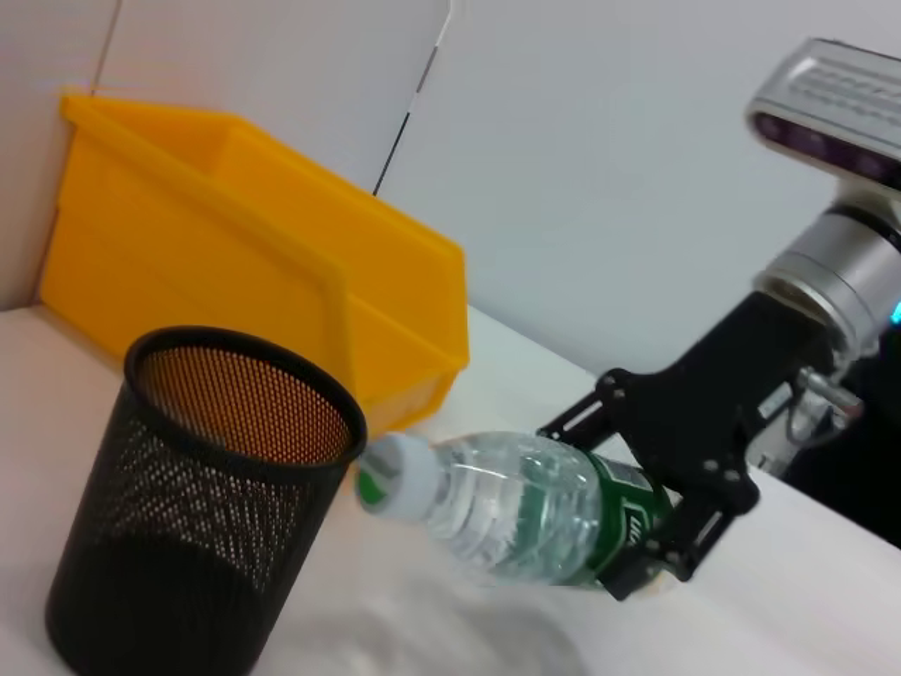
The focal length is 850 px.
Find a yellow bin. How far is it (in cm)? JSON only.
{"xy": [194, 221], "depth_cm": 42.7}
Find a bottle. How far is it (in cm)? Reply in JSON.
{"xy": [527, 507], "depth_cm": 31.8}
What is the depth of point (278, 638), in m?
0.342
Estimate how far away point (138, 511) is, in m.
0.272
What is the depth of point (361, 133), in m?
0.765
